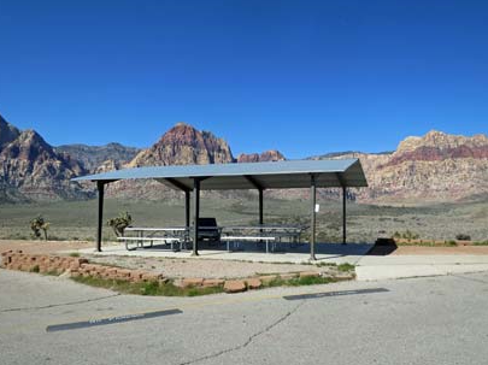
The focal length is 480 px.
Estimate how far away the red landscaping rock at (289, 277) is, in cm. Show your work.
Edge pixels: (280, 277), (298, 274)
Actual size ≈ 37.6 cm
Apparent size = √((298 − 280)² + (277 − 274)²) = 18 px
Depth = focal length × actual size / apparent size = 480 × 37.6 / 18 = 1002.7 cm
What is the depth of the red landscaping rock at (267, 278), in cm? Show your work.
Edge pixels: (259, 278), (277, 276)
Actual size ≈ 35.2 cm
Apparent size = √((277 − 259)² + (278 − 276)²) = 18 px
Depth = focal length × actual size / apparent size = 480 × 35.2 / 18 = 938.7 cm
